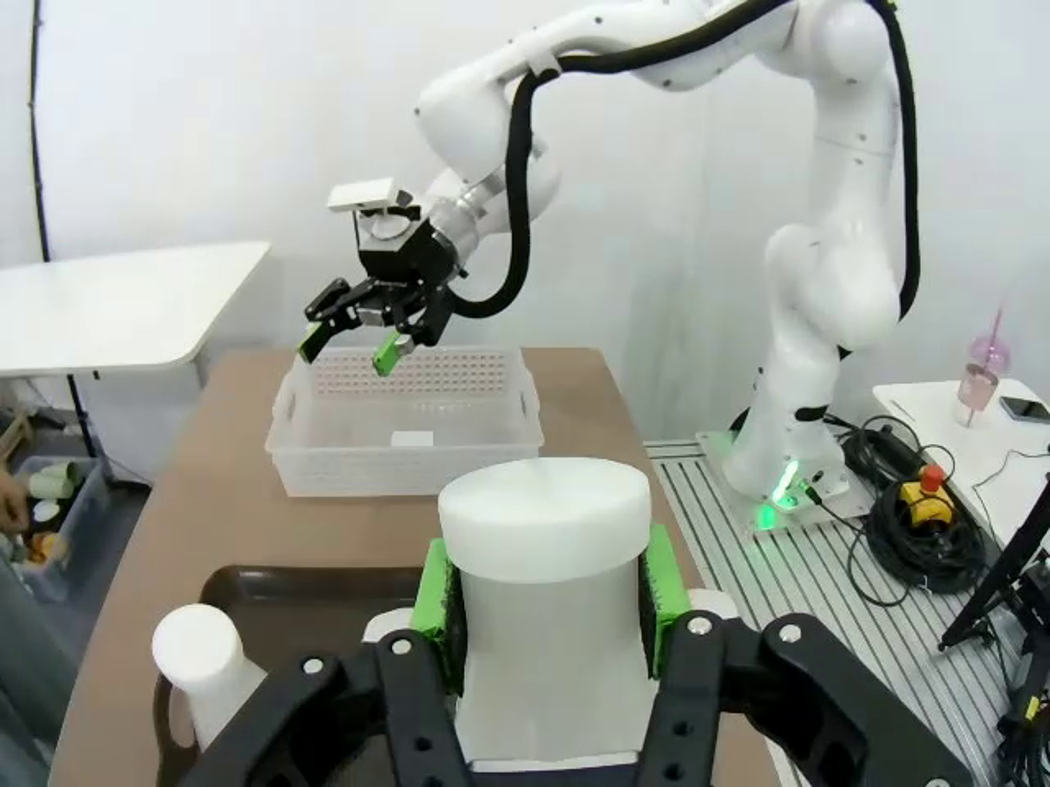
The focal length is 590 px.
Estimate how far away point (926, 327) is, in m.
1.458
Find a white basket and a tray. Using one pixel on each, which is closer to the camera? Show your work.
White basket: at (351, 430), depth ≈ 71.0 cm
Tray: at (289, 614), depth ≈ 47.7 cm
Depths: 47.7 < 71.0
Answer: tray
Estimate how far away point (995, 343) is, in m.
0.861
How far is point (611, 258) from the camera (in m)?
1.447
